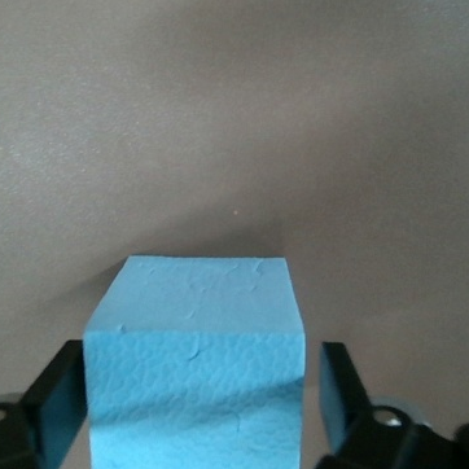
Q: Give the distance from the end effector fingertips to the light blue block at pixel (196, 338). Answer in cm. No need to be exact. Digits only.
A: 4
